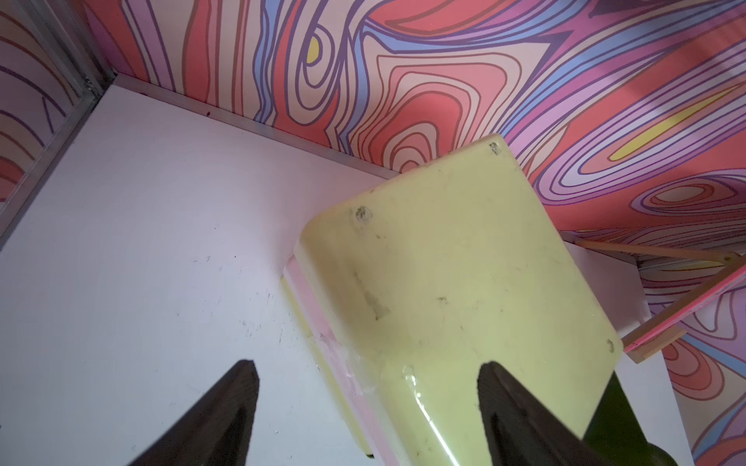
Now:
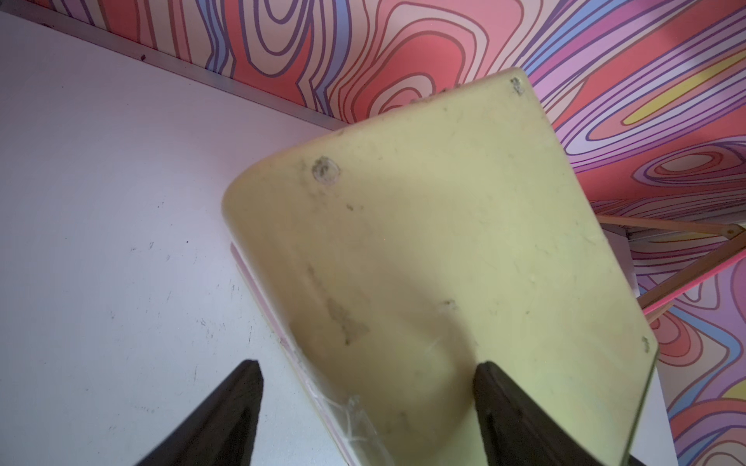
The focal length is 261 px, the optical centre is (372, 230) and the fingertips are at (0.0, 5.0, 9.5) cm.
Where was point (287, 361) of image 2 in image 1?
[314, 358]
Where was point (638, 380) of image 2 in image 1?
[605, 371]
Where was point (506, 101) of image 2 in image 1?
[486, 161]
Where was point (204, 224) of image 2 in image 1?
[249, 244]
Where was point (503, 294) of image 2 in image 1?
[483, 297]
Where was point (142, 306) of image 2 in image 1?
[199, 308]
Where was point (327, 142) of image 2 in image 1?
[364, 197]
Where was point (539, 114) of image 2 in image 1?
[515, 167]
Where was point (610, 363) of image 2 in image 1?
[577, 355]
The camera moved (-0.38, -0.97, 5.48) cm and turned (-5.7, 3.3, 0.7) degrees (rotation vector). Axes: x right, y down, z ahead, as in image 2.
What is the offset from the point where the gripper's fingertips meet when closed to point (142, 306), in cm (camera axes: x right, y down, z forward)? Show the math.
In image 1: (199, 308)
Lens distortion: small
Without the rotation = (199, 308) rotated by (5.7, -3.3, -0.7) degrees = (182, 285)
Parallax in x = 182 - 142 = 40 px
Pixels from centre = 182 - 372 = -190 px
Depth = (focal length × move right - pixels from centre × move ahead) / parallax = (261 × (-0.38) - (-190) × 5.48) / 40 = (-99.18 - (-1041.2)) / 40 = 942.02 / 40 = 23.6 cm
Right of the camera ≈ -20.9 cm
Down from the camera ≈ 6.5 cm
Offset = (right, down, depth) - fingertips = (-20.9, 6.5, 23.6) - (0.0, 5.0, 9.5) = (-20.9, 1.5, 14.1) cm
Between the fingers? no
